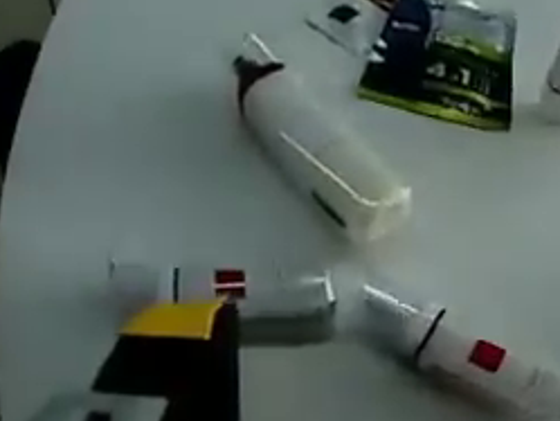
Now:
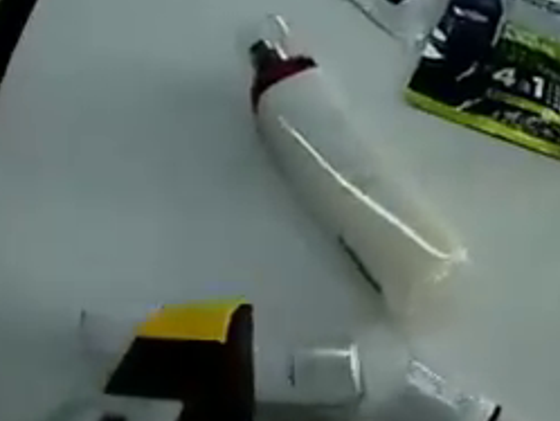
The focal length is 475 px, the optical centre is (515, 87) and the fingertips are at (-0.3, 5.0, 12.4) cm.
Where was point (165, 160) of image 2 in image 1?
[168, 152]
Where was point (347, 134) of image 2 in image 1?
[314, 119]
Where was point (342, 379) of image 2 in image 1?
[319, 295]
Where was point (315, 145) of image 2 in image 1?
[289, 130]
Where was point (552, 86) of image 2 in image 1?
[477, 75]
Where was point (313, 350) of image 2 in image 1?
[296, 278]
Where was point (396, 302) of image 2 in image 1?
[358, 234]
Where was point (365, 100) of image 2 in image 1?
[325, 96]
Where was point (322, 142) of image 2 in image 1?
[295, 126]
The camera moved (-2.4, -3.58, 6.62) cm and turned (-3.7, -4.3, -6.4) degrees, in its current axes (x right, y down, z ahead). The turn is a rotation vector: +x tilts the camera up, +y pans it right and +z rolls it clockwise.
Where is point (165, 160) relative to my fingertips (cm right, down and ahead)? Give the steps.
Match in image 1: (168, 152)
Lens distortion: too large to triangulate
Estimated depth ≈ 19.3 cm
Right of the camera ≈ -18.0 cm
Down from the camera ≈ 3.8 cm
From the fingertips = (right, down, depth) − fingertips = (-18.0, 3.8, 19.3) − (-0.3, 5.0, 12.4) = (-17.7, -1.2, 6.9) cm
Is that point where the fingertips would close? no
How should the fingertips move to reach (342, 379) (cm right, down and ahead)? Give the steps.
Match in image 1: (319, 295)
Lens distortion: too large to triangulate
Estimated depth ≈ 14.7 cm
Right of the camera ≈ -6.6 cm
Down from the camera ≈ 11.1 cm
From the fingertips = (right, down, depth) − fingertips = (-6.6, 11.1, 14.7) − (-0.3, 5.0, 12.4) = (-6.3, 6.1, 2.3) cm
Is that point where the fingertips would close? no
